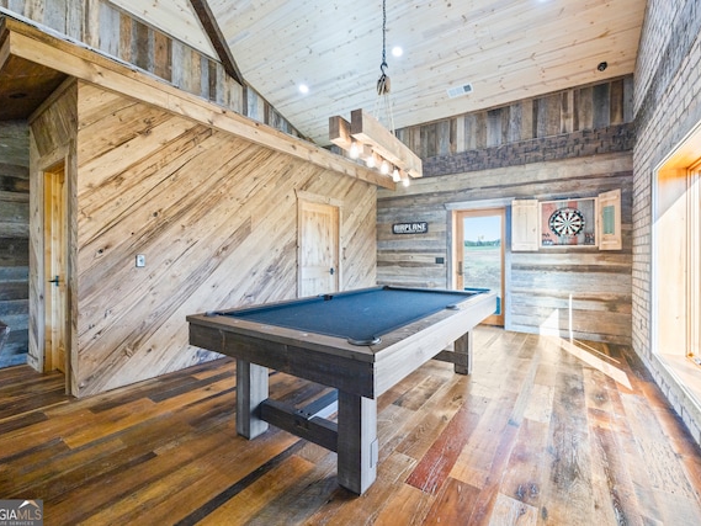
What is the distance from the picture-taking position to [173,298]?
3.36 meters

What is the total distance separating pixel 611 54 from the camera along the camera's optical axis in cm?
375

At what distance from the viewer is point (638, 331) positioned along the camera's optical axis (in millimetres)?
3664

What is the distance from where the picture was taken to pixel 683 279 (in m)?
2.83

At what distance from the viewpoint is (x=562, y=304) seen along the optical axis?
454cm

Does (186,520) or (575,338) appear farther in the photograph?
(575,338)

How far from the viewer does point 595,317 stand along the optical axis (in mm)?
4322

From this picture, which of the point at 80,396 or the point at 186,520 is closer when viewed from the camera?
the point at 186,520

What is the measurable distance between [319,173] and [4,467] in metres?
4.24

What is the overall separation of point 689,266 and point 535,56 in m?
2.86

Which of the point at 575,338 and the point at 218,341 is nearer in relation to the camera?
the point at 218,341

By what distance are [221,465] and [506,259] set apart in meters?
4.54

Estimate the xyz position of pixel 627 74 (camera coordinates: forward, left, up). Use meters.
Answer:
(4.00, -3.45, 2.34)

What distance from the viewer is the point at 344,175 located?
17.9 ft

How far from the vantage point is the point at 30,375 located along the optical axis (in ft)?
10.7

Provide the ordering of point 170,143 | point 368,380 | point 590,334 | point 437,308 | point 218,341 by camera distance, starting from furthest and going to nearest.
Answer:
point 590,334 > point 170,143 > point 437,308 > point 218,341 > point 368,380

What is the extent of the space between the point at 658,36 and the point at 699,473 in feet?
11.1

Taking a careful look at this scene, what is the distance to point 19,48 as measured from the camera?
2.22m

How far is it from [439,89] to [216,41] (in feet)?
9.84

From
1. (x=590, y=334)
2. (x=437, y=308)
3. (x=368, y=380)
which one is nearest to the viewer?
(x=368, y=380)

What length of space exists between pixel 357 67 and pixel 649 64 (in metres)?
3.13

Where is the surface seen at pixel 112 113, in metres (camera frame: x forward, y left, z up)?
(2.80, 1.98, 1.24)

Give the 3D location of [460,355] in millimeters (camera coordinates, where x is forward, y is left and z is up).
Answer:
(3213, -1083, -910)
